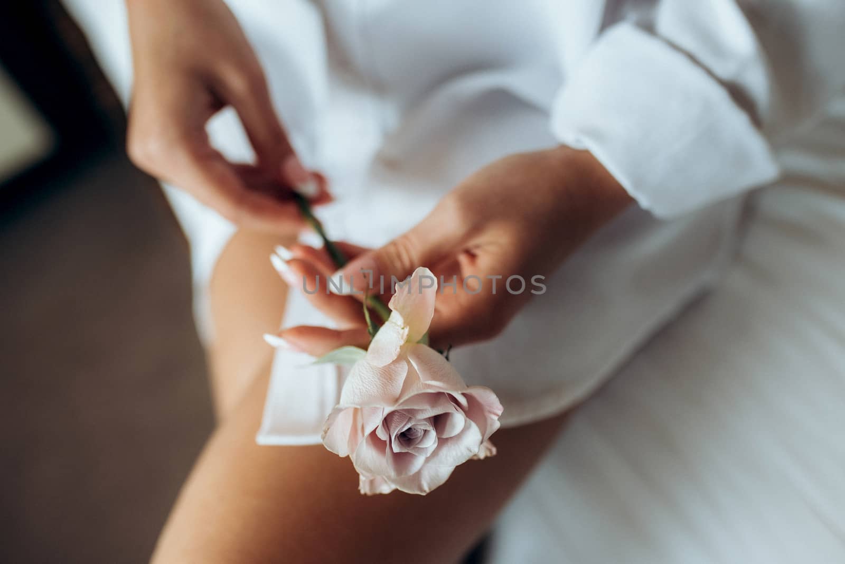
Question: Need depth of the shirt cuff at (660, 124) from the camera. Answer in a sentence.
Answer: From where the picture was taken, the shirt cuff at (660, 124) is about 38.3 cm away.

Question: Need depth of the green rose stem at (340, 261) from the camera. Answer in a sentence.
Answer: From where the picture was taken, the green rose stem at (340, 261) is about 38.3 cm away.

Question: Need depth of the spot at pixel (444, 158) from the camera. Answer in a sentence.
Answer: From where the picture was taken, the spot at pixel (444, 158) is about 43.5 cm away.

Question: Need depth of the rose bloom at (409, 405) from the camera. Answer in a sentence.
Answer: From where the picture was taken, the rose bloom at (409, 405) is about 25.6 cm away.

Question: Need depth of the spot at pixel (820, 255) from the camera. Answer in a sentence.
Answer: From where the picture was taken, the spot at pixel (820, 255) is about 45.3 cm away.

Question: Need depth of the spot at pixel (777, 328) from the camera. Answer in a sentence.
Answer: From where the picture was taken, the spot at pixel (777, 328) is about 44.3 cm away.

